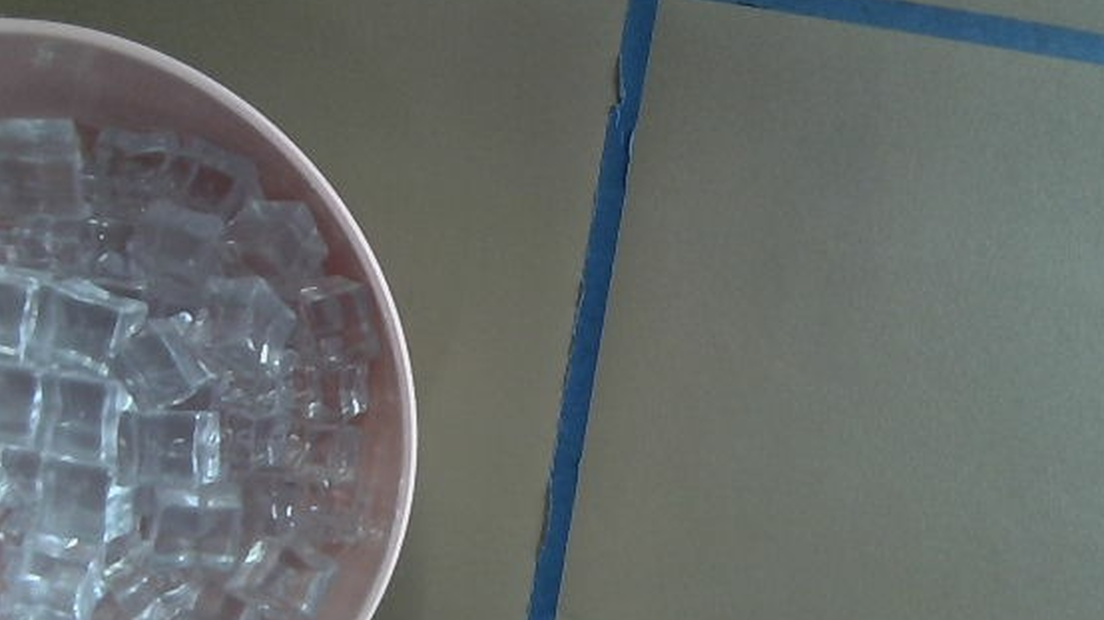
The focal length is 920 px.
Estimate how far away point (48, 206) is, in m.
0.272
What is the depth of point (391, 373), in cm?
25.6
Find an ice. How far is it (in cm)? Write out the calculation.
Position in the image: (36, 160)
Endpoints: (35, 117), (39, 215)
Size in pixels = sqrt((39 - 35)**2 + (215 - 117)**2) = 98 px
Real size ~ 2.8 cm
Distance from the camera = focal length * real size / size in pixels = 920 * 2.8 / 98 = 26.3 cm
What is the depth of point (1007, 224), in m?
0.324
